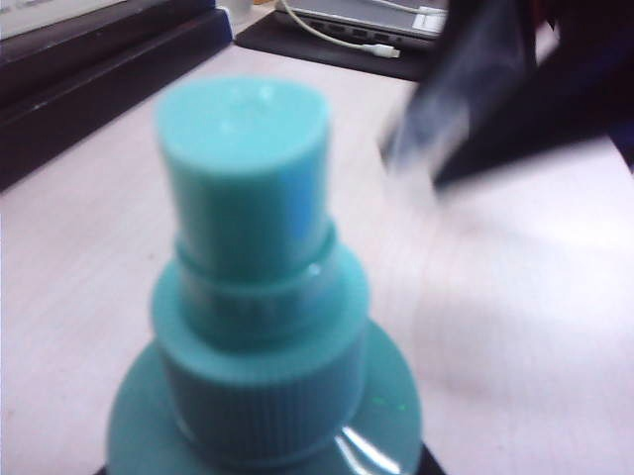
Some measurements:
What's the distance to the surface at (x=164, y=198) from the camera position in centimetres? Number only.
22.1
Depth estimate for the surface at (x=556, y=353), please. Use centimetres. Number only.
17.1
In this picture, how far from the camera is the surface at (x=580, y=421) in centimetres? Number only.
15.0
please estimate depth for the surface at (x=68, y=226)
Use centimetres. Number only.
19.9
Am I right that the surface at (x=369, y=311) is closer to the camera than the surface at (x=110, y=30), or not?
yep
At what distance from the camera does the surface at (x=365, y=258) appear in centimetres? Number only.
20.2
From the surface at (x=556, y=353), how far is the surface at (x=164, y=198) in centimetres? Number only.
18.4
